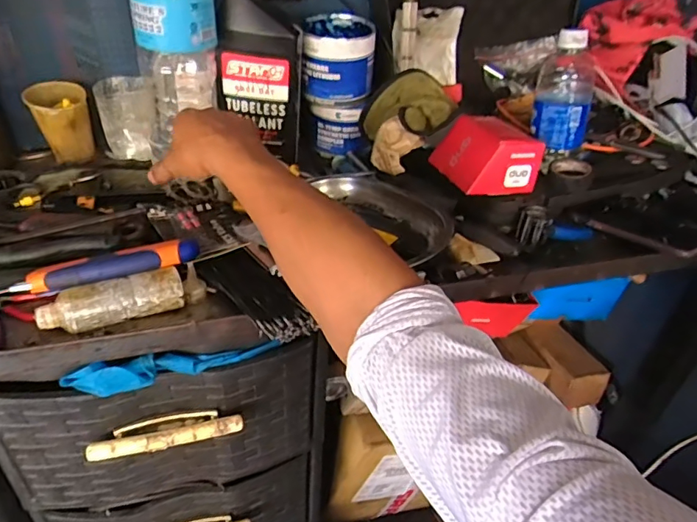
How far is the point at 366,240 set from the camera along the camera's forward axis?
1.228 ft

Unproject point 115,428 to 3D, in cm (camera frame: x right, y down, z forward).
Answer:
(-22.2, 16.0, 48.9)

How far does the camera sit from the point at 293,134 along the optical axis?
679 millimetres

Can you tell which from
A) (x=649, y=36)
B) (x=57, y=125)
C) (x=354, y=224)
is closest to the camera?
(x=354, y=224)

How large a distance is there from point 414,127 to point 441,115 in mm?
40

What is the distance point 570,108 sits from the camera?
23.08 inches

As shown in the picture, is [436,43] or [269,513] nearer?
[269,513]

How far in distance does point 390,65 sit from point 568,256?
0.35 metres

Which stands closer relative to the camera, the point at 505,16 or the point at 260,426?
the point at 260,426

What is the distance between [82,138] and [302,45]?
1.008ft

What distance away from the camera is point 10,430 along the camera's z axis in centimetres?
47.1

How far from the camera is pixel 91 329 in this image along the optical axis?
1.426 ft

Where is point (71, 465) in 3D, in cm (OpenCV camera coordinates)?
(-27.5, 20.4, 51.1)

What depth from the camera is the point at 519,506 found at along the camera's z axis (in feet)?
0.78

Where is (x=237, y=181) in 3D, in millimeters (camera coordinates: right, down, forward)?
(-98, -71, 454)

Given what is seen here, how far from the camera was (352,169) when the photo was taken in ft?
2.35

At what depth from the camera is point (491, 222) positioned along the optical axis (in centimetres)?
58.4

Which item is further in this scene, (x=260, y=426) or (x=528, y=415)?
(x=260, y=426)

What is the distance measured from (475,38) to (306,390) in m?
0.58

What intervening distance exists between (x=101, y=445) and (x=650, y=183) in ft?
2.35

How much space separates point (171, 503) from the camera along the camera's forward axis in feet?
1.96

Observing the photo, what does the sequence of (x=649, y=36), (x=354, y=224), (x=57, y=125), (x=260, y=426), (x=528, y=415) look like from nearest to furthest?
(x=528, y=415) → (x=354, y=224) → (x=260, y=426) → (x=57, y=125) → (x=649, y=36)

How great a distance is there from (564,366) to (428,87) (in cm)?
56.9
